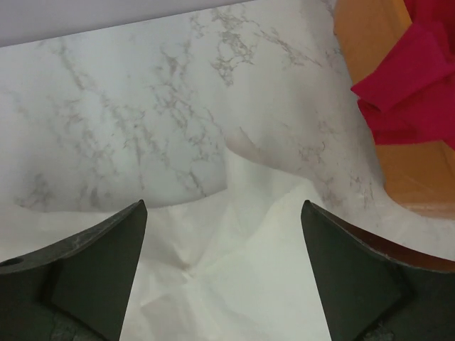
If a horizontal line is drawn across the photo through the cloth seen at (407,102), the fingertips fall below it.
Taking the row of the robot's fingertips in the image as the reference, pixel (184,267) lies below it.
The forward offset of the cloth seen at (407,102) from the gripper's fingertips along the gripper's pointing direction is 10.4 cm.
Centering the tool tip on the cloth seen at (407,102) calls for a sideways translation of 14.8 cm right.
